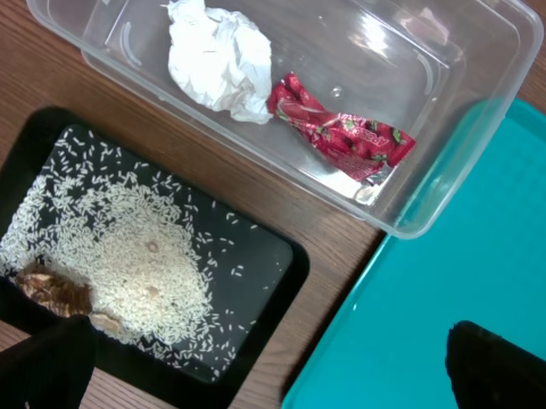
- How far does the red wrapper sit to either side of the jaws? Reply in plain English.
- Best guess: 73 millimetres right.
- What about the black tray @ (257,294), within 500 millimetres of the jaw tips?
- yes
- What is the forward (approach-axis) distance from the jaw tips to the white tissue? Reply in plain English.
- Estimated 257 millimetres.
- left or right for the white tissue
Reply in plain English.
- Should be left.
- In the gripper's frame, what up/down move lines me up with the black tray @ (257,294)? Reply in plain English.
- It's 168 millimetres down.
